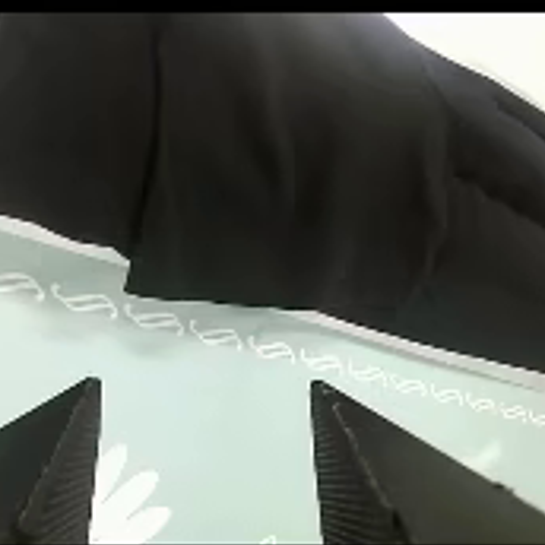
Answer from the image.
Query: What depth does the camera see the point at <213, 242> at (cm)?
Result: 33.4 centimeters from the camera.
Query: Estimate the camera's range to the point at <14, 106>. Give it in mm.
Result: Roughly 281 millimeters from the viewpoint.
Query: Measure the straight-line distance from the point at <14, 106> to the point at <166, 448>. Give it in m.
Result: My estimate is 0.163 meters.
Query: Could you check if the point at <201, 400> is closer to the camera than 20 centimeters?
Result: No
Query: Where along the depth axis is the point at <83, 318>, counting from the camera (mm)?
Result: Close to 314 millimeters.
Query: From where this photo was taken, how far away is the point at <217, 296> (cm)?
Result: 35.1 centimeters, roughly.
